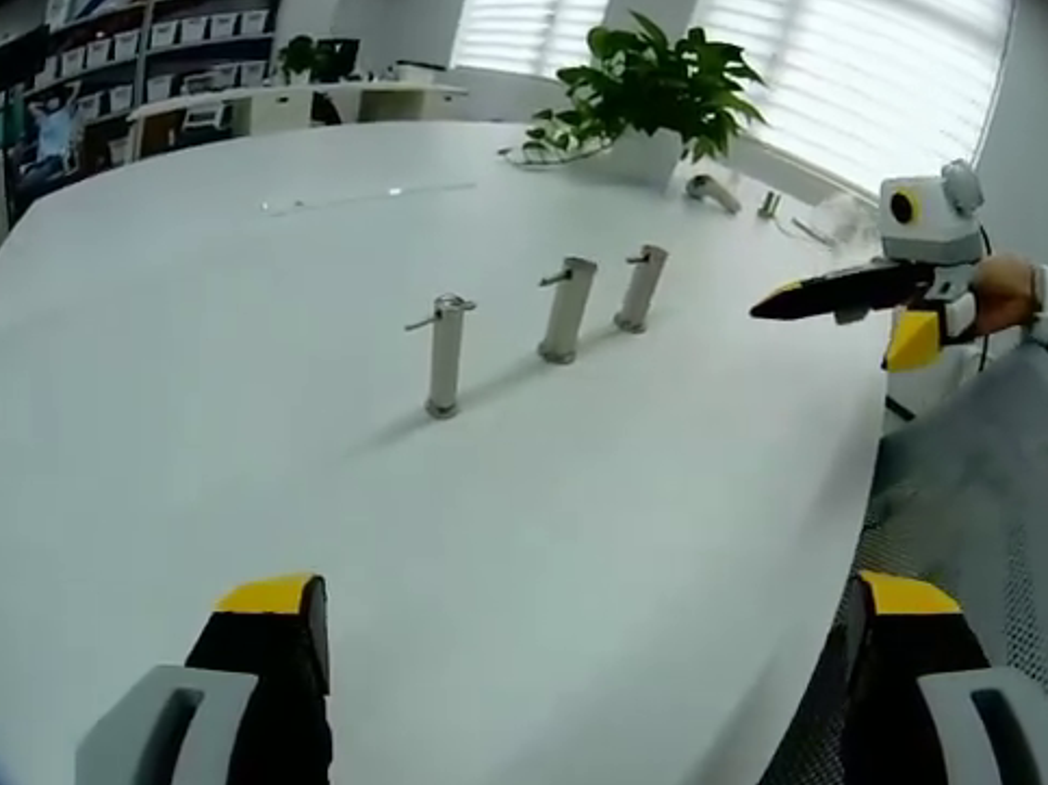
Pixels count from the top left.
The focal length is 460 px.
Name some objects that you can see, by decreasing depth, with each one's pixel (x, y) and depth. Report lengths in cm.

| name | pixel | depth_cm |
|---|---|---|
| green potted plant | [654, 103] | 72.7 |
| silver metal cylinder | [649, 265] | 31.7 |
| silver metal cylinder | [558, 345] | 28.4 |
| silver metal cylinder | [441, 402] | 22.4 |

